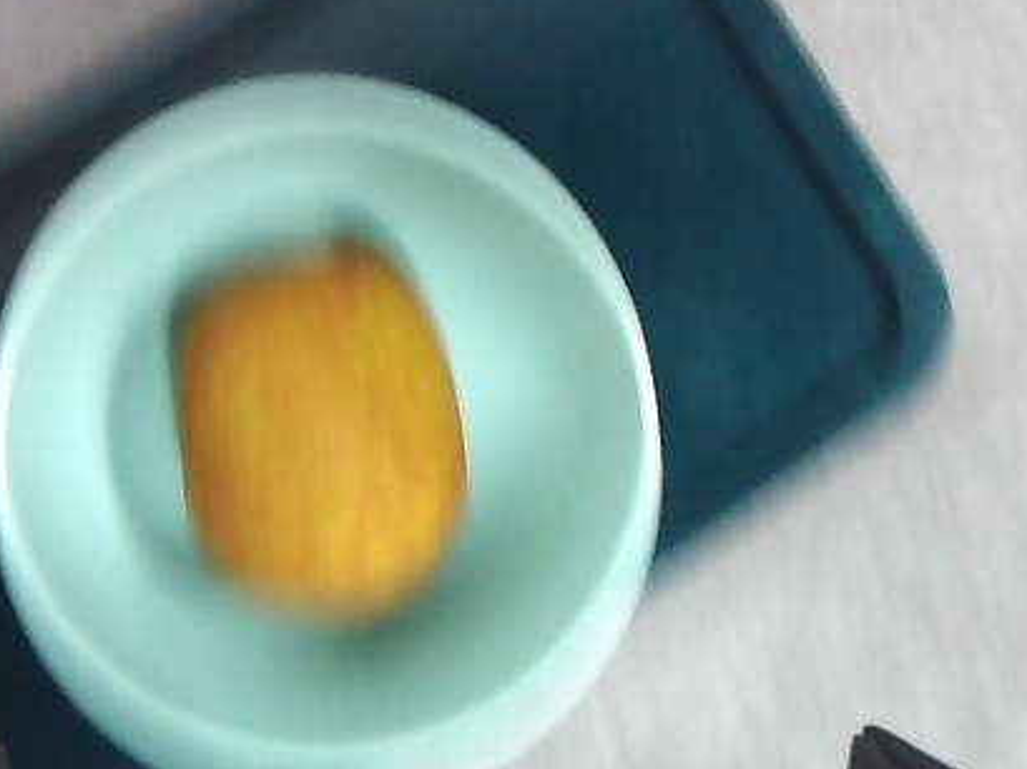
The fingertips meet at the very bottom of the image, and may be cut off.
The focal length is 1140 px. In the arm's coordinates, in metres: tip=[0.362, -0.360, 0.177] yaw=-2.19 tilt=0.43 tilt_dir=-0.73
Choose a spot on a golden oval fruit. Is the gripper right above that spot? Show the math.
Golden oval fruit: at (320, 425)
Where the gripper would land: (413, 673)
Error right in the picture: about -0.018 m
Error up in the picture: about 0.050 m
Picture right, in the arm's axes = (cos(yaw), sin(yaw)) = (cos(-2.19), sin(-2.19)) = (-0.580, -0.814)
Picture up, in the arm's axes = (-sin(yaw), cos(yaw)) = (0.814, -0.580)
Move = error right * picture right + error up * picture up = -0.018 * (-0.580, -0.814) + 0.050 * (0.814, -0.580) = (0.051, -0.014) m
Goal = tip + move = (0.362, -0.360) + (0.051, -0.014) = (0.413, -0.374) m
Distance to move = sqrt(0.051^2 + (-0.014)^2) = 0.053 m
Lined up (within 0.02 m)? 0.053 >= 0.02, so no
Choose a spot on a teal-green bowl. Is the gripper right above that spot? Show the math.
Teal-green bowl: at (541, 390)
Where the gripper would land: (413, 673)
Error right in the picture: about 0.028 m
Error up in the picture: about 0.061 m
Picture right, in the arm's axes = (cos(yaw), sin(yaw)) = (cos(-2.19), sin(-2.19)) = (-0.580, -0.814)
Picture up, in the arm's axes = (-sin(yaw), cos(yaw)) = (0.814, -0.580)
Move = error right * picture right + error up * picture up = 0.028 * (-0.580, -0.814) + 0.061 * (0.814, -0.580) = (0.033, -0.058) m
Goal = tip + move = (0.362, -0.360) + (0.033, -0.058) = (0.395, -0.418) m
Distance to move = sqrt(0.033^2 + (-0.058)^2) = 0.067 m
Lined up (within 0.02 m)? 0.067 >= 0.02, so no
